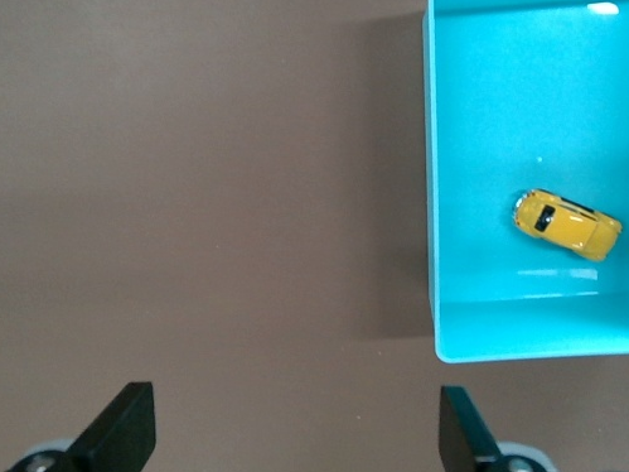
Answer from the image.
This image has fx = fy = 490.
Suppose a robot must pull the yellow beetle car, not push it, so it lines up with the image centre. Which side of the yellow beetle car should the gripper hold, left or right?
left

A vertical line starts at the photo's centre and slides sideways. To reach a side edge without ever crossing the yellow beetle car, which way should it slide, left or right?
left

